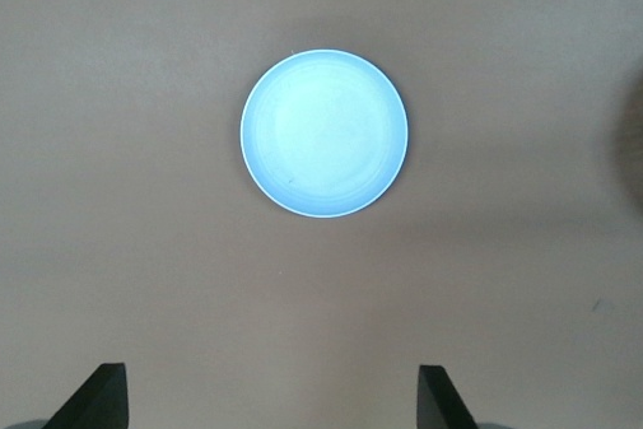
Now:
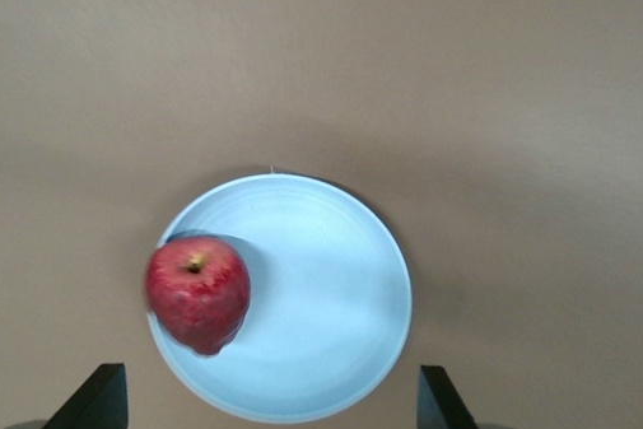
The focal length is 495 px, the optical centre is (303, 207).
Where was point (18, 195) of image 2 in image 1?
[147, 127]
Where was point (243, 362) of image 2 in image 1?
[313, 187]
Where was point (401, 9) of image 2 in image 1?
out of view
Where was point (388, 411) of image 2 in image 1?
[417, 193]
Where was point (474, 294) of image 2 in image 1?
[445, 94]
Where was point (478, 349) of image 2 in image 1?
[460, 130]
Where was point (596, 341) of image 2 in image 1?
[537, 99]
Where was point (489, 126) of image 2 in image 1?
out of view
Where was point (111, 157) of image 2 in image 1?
[194, 83]
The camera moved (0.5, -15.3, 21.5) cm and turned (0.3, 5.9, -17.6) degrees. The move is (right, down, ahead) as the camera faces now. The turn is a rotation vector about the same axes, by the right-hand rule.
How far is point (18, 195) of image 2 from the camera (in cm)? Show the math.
In image 1: (147, 127)
Lens distortion: small
Corrected for the turn = (147, 127) rotated by (-0.3, -5.9, 17.6) degrees = (123, 74)
Parallax in y = 74 - 195 = -121 px
Pixels from centre = 74 - 207 = -133 px
Depth = (focal length × move down - pixels from centre × move ahead) / parallax = (495 × (-15.3) - (-133) × 21.5) / (-121) = (-7573.5 - (-2859.5)) / (-121) = -4714 / (-121) = 39.0 cm
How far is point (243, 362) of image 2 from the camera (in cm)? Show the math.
In image 1: (313, 187)
Lens distortion: small
Corrected for the turn = (313, 187) rotated by (-0.3, -5.9, 17.6) degrees = (268, 186)
Parallax in y = 186 - 362 = -176 px
Pixels from centre = 186 - 207 = -21 px
Depth = (focal length × move down - pixels from centre × move ahead) / parallax = (495 × (-15.3) - (-21) × 21.5) / (-176) = (-7573.5 - (-451.5)) / (-176) = -7122 / (-176) = 40.5 cm
